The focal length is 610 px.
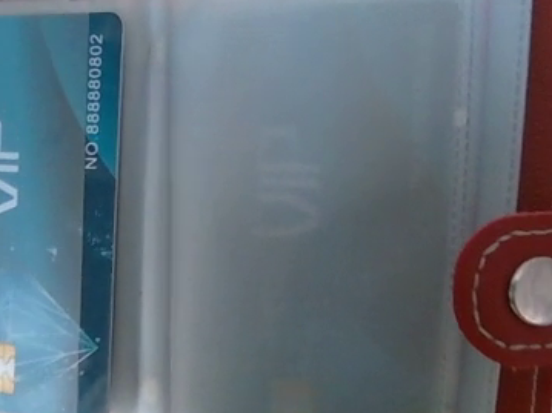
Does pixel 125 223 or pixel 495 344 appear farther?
pixel 125 223

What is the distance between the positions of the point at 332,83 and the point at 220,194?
0.096 feet

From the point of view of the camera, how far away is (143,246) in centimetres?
12.1

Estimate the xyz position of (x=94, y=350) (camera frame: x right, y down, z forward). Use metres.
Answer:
(-0.038, 0.030, 0.124)

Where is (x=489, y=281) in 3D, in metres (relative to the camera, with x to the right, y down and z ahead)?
(0.029, 0.010, 0.083)

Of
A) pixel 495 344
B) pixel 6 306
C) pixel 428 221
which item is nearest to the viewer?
pixel 495 344

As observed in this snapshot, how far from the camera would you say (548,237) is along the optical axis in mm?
84

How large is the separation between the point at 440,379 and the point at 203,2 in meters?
0.084

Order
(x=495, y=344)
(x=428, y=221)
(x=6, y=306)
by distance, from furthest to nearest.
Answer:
(x=6, y=306), (x=428, y=221), (x=495, y=344)

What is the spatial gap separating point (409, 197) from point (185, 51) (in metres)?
0.051

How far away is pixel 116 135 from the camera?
0.401ft

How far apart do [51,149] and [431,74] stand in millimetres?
77

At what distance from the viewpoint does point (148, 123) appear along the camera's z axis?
121 millimetres

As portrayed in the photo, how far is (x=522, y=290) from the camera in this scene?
83mm

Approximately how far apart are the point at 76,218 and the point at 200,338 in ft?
0.118

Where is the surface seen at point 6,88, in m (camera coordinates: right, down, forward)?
(-0.057, -0.025, 0.128)

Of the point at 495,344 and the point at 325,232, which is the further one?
the point at 325,232

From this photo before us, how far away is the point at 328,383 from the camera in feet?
0.370

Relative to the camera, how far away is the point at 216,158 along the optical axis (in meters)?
0.117

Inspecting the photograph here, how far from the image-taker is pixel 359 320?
11.1 centimetres

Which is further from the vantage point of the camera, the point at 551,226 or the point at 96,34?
the point at 96,34

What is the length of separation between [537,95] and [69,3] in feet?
0.303

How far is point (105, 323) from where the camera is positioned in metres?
0.123
